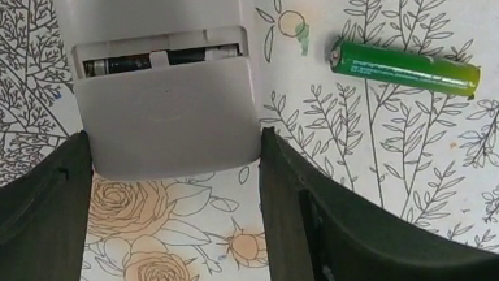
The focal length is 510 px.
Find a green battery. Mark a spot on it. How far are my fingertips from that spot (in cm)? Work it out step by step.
Where the fingertips would meet: pixel (177, 144), depth ≈ 14.9 cm
Green battery: pixel (354, 59), depth ≈ 14.8 cm
Ahead = object depth - fingertip depth = 14.8 - 14.9 = -0.1 cm
Right of the fingertips ≈ 5.1 cm
Down from the fingertips ≈ -2.5 cm
Straight-line distance = √(ahead² + right² + down²) = √((-0.1)² + 5.1² + (-2.5)²) = 5.7 cm
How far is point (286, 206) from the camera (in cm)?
11.2
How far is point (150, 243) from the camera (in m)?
0.194
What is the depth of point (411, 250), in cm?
6.7
